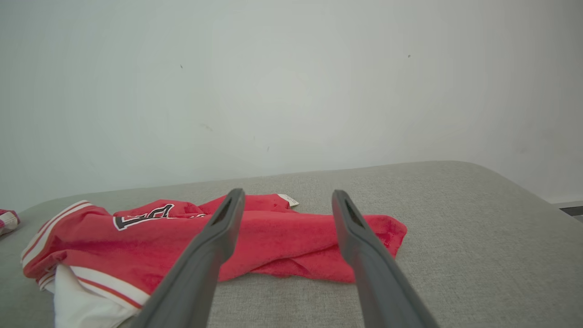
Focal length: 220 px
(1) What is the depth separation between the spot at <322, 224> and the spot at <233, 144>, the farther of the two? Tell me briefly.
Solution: 42.9 cm farther.
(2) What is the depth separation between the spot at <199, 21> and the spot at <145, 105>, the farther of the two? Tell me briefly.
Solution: 9.1 cm farther.
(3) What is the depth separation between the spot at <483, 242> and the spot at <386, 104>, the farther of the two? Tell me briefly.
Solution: 33.5 cm farther.
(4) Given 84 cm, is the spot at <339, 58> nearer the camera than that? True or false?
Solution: true
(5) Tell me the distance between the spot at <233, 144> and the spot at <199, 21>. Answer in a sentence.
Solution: I get 30.4 cm.
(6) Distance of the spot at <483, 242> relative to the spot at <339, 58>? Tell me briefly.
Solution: Somewhere around 48.0 cm.
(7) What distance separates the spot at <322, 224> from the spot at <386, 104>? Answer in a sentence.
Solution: My estimate is 47.9 cm.
